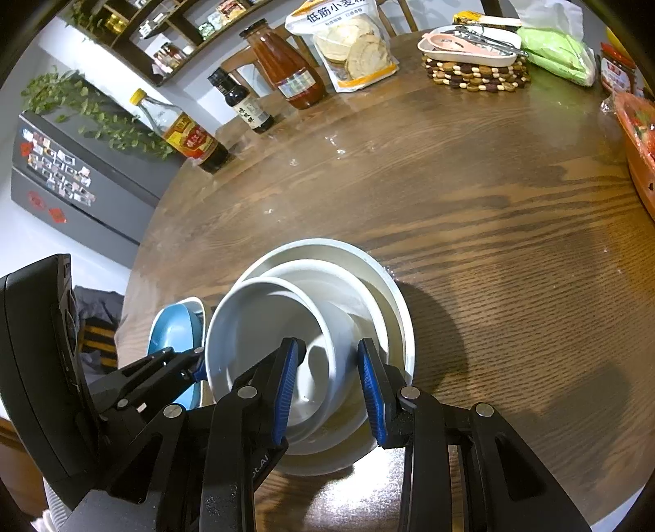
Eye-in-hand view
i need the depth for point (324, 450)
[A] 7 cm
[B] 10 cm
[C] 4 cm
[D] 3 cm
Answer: [B]
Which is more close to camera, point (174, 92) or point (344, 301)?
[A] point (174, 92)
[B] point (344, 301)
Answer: [B]
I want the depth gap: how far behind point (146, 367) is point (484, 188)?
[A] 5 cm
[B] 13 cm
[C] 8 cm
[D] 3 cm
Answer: [A]
